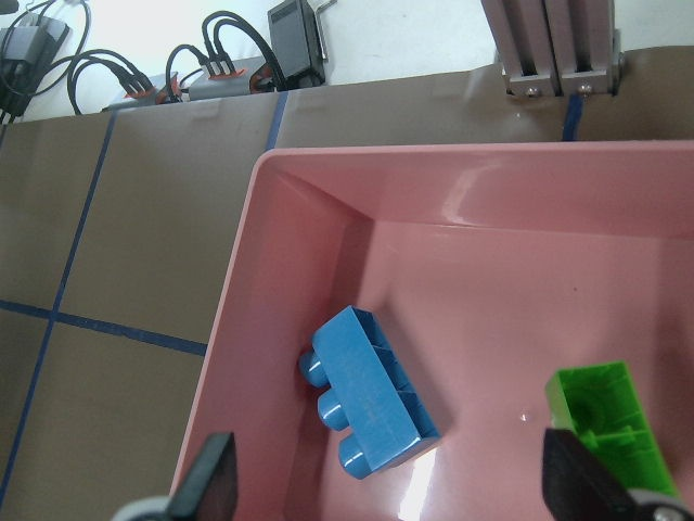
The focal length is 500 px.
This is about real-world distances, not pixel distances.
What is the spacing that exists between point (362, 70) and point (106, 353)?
1.226 ft

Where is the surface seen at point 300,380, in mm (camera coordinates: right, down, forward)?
(-35, 86, 360)

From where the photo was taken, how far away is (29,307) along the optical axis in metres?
0.559

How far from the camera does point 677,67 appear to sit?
11.88 inches

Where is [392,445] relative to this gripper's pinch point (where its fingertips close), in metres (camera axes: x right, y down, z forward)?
(0.013, 0.049, 0.130)

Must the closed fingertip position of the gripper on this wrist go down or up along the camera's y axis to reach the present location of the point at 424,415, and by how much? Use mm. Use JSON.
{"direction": "down", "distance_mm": 37}

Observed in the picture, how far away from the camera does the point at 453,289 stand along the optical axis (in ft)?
1.090

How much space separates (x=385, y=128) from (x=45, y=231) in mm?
430

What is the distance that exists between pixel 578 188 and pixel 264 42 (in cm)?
38.0

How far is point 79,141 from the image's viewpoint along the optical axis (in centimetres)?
59.6

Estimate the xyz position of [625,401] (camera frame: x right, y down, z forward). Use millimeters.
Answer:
(129, 66, 235)

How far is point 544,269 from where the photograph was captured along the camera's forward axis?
30.8 cm

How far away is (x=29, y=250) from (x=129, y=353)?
0.232 meters

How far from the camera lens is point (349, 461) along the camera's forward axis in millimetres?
301

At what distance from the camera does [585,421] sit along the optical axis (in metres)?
0.256

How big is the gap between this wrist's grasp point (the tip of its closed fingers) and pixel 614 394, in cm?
14.3

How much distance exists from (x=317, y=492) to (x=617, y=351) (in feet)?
0.690

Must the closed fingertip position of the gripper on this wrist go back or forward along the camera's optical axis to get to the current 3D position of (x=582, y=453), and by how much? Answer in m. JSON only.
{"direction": "back", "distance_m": 0.032}

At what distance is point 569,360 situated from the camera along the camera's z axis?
28.9cm

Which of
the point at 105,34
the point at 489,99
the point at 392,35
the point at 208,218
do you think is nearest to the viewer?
the point at 489,99

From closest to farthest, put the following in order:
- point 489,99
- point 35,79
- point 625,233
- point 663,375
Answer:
point 663,375
point 625,233
point 489,99
point 35,79

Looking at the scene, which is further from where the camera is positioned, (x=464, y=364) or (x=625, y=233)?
(x=464, y=364)

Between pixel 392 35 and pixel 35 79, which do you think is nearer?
pixel 392 35

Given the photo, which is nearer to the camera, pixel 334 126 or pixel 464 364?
pixel 464 364

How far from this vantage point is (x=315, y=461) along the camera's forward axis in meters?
0.348

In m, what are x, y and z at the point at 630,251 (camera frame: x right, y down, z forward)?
(0.161, -0.005, 0.288)

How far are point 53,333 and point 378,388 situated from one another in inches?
15.56
